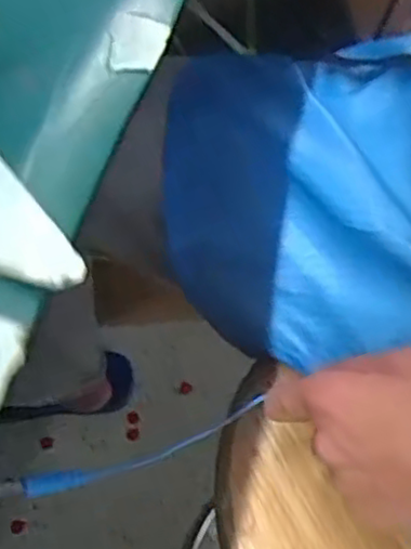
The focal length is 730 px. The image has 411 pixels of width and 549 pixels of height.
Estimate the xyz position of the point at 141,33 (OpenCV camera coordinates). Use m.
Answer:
(-0.017, -0.064, 0.194)

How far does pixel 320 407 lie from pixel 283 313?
8.1 cm

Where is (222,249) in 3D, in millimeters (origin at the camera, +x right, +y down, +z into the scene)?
(9, -14, 423)

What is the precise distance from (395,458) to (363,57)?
0.23 metres

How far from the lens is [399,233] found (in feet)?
1.16

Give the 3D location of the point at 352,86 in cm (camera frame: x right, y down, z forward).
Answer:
(8.2, -10.6, 41.9)

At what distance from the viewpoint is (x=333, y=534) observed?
41.0 centimetres

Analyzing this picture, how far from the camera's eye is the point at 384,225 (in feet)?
1.17

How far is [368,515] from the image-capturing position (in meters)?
0.35

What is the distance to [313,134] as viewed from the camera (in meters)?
0.39

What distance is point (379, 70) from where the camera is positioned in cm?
41.8

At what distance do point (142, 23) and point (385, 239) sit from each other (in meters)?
0.20

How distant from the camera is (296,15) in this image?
84.1 centimetres

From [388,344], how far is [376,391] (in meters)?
0.06

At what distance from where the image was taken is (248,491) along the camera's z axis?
1.393 feet

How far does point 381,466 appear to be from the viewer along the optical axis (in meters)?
0.33
